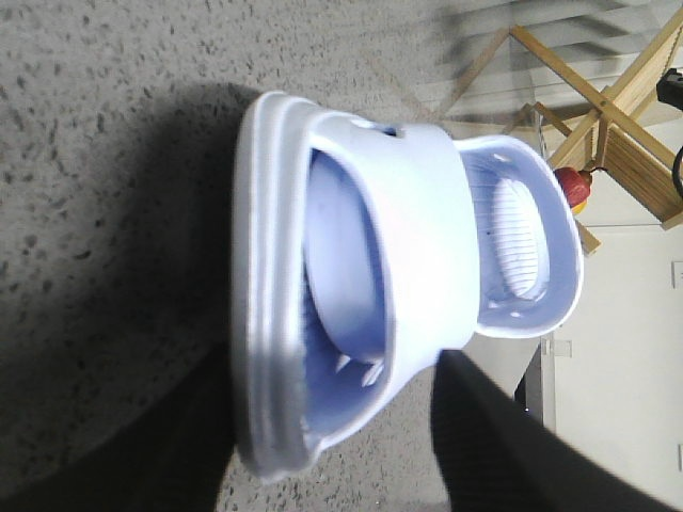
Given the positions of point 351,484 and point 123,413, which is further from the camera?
point 351,484

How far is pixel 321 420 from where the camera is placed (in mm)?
135

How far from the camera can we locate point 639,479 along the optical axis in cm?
186.3

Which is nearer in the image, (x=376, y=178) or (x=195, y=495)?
(x=195, y=495)

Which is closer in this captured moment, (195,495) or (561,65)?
(195,495)

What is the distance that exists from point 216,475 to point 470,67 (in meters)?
0.542

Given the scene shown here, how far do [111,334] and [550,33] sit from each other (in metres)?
1.145

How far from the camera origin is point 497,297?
0.248 metres

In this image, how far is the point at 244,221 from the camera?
4.45 inches

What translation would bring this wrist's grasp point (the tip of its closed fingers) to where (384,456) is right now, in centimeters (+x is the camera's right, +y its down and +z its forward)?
(2.4, 8.8, 17.2)

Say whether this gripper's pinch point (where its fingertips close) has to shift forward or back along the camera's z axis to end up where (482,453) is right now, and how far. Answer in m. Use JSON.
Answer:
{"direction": "back", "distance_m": 0.030}

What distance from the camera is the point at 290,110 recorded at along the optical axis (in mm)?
134

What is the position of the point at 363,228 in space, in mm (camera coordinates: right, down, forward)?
(6, -2, 141)

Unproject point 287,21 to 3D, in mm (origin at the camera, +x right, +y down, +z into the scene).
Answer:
(-21, -82, 203)

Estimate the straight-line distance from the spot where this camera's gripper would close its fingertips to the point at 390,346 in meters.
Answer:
0.023

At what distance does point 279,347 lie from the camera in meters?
0.108

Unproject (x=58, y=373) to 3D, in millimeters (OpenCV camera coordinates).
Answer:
(-59, 29, 110)

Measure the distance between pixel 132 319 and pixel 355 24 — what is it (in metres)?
0.198

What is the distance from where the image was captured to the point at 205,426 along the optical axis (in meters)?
0.086

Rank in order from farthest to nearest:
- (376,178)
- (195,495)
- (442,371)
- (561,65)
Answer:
(561,65) → (376,178) → (442,371) → (195,495)

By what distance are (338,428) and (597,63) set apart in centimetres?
129.6

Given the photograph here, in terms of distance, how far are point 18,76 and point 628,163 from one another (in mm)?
1032

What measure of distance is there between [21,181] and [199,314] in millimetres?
61

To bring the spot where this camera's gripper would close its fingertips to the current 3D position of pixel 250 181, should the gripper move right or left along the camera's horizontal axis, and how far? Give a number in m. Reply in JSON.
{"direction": "left", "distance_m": 0.020}

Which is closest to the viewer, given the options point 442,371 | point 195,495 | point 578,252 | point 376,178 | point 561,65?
point 195,495

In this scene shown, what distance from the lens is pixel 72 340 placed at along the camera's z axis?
11.4 centimetres

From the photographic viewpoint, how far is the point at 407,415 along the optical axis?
0.328 meters
